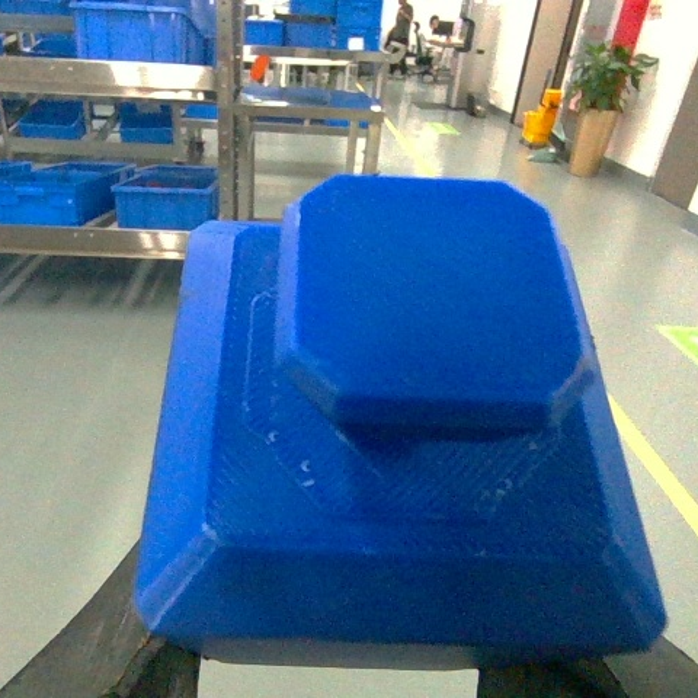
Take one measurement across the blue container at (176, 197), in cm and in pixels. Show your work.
True size ≈ 36.0 cm
Edges: (115, 197), (217, 197)
Apparent size = 217 - 115 = 102 px
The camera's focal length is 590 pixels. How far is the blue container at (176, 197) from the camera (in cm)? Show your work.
Depth = focal length · true size / apparent size = 590 · 36.0 / 102 = 208.2 cm
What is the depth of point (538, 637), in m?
0.06
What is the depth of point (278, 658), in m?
0.07
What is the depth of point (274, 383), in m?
0.06
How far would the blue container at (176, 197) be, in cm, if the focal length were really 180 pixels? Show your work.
Depth = focal length · true size / apparent size = 180 · 36.0 / 102 = 63.5 cm
